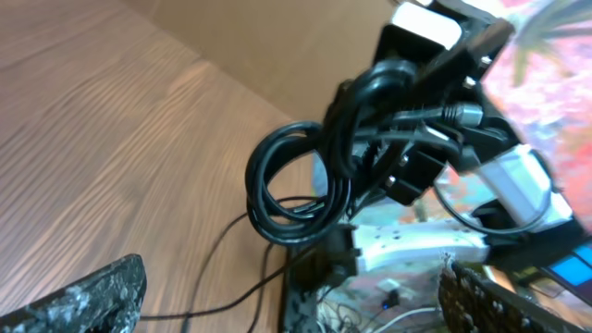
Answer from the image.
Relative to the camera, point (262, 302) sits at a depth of 52.0 cm.
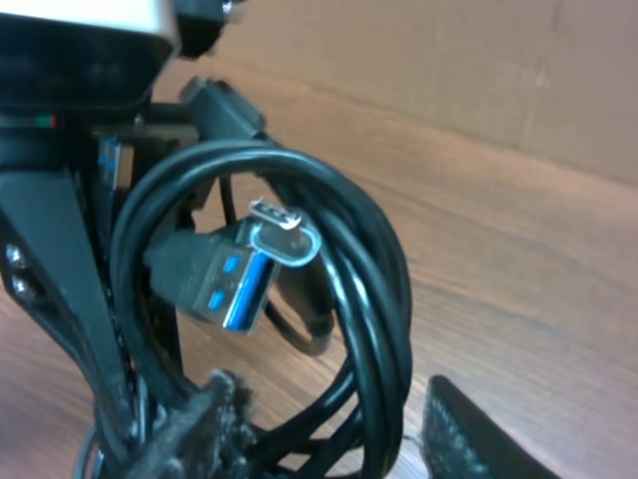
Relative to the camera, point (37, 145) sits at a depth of 12.9 cm.
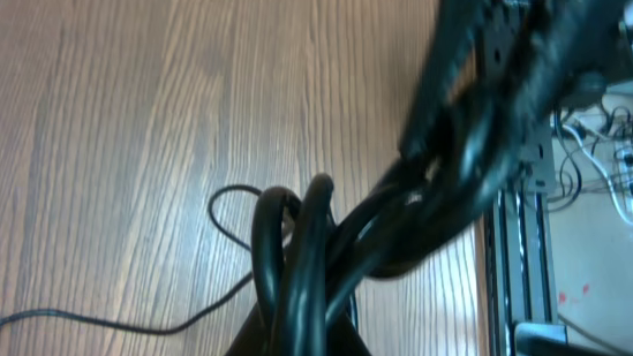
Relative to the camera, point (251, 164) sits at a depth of 39.9 cm.
